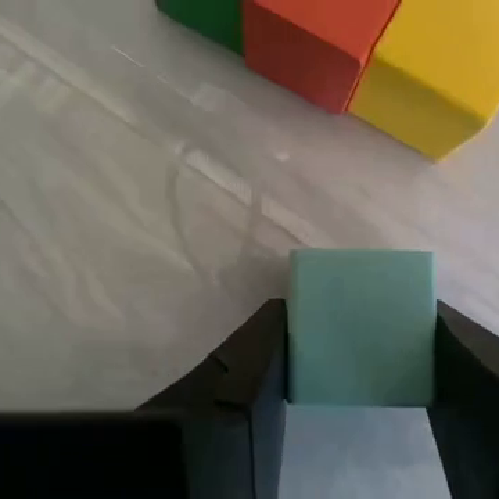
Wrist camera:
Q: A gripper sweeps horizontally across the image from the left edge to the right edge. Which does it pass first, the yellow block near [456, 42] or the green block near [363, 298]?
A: the green block
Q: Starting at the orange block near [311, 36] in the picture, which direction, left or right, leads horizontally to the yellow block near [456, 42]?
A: right
